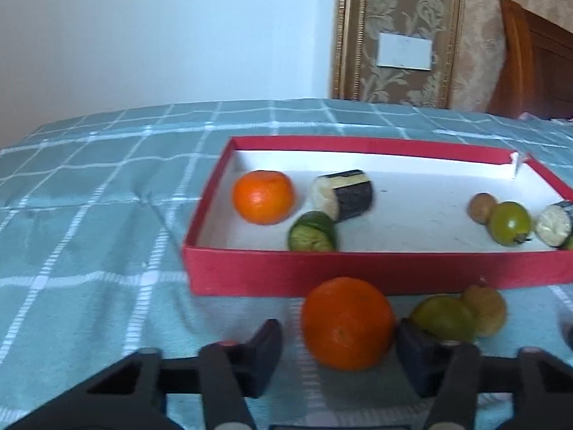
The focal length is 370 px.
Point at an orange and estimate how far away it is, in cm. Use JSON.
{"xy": [348, 322], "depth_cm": 13.5}
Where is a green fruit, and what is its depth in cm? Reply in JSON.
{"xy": [509, 225], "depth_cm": 25.1}
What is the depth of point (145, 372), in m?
0.079
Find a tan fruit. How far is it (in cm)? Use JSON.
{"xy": [490, 305], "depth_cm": 17.4}
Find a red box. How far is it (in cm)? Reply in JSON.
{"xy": [430, 174], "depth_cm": 36.1}
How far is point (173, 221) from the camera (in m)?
0.257
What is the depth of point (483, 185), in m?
0.358
